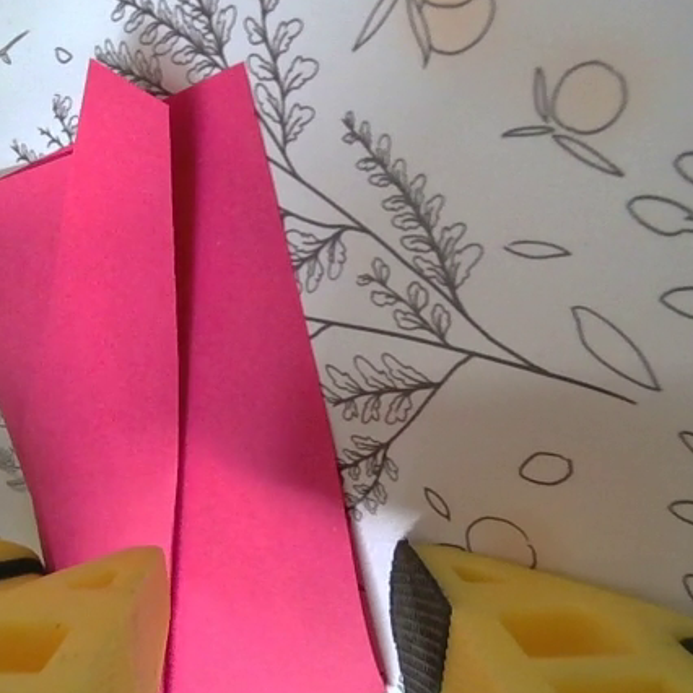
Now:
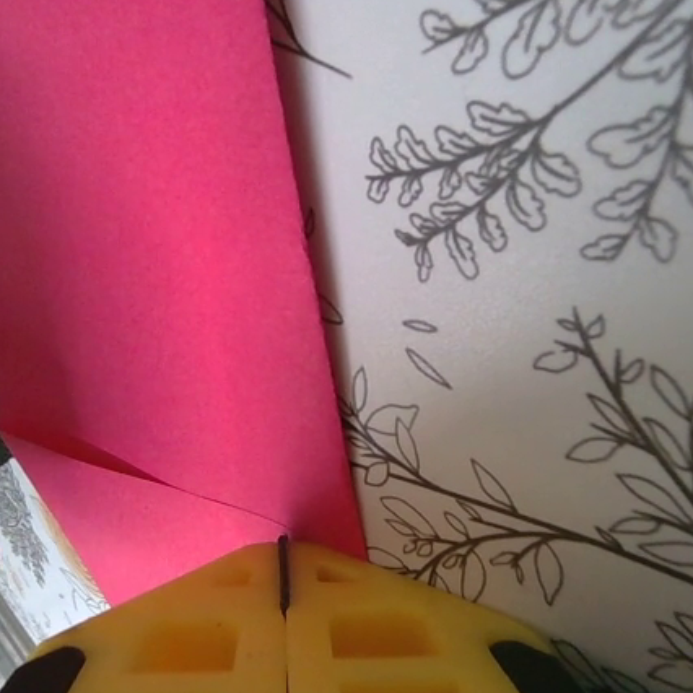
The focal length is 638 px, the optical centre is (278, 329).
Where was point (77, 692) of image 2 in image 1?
on the gripper
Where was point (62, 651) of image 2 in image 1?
on the gripper
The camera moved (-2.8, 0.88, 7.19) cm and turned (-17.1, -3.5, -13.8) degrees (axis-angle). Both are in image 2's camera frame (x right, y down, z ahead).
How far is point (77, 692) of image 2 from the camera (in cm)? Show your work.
In image 1: it moves with the camera, so can't triangulate
Depth ≈ 5.6 cm
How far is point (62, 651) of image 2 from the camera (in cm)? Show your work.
In image 1: it moves with the camera, so can't triangulate
Depth ≈ 6.2 cm
